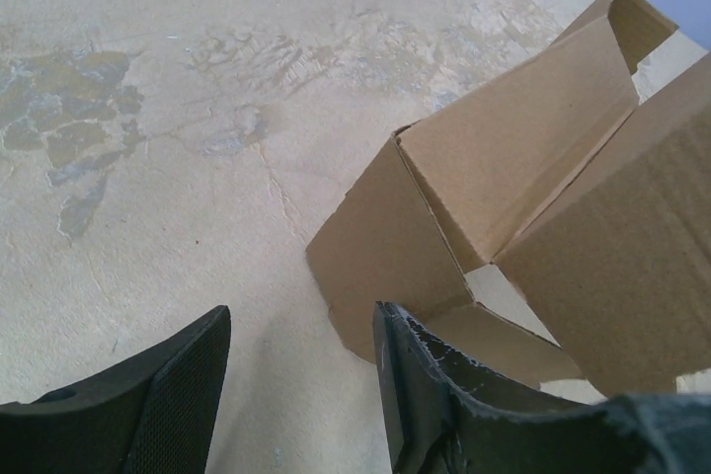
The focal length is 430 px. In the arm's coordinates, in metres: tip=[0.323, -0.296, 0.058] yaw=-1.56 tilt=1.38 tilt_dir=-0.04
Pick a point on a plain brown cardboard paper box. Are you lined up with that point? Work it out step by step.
Plain brown cardboard paper box: at (467, 173)
Spot straight below the gripper: (287, 347)
Gap right in the picture ≈ 0.043 m
Gap up in the picture ≈ 0.035 m
Picture right, in the arm's axes = (cos(yaw), sin(yaw)) = (cos(-1.56), sin(-1.56)) = (0.011, -1.000)
Picture up, in the arm's axes = (-sin(yaw), cos(yaw)) = (1.000, 0.011)
Move = gap right * picture right + gap up * picture up = 0.043 * (0.011, -1.000) + 0.035 * (1.000, 0.011) = (0.035, -0.043) m
Target = tip + move = (0.323, -0.296) + (0.035, -0.043) = (0.358, -0.339) m
Distance to move = sqrt(0.035^2 + (-0.043)^2) = 0.055 m
Lined up (within 0.02 m)? 0.055 >= 0.02, so no
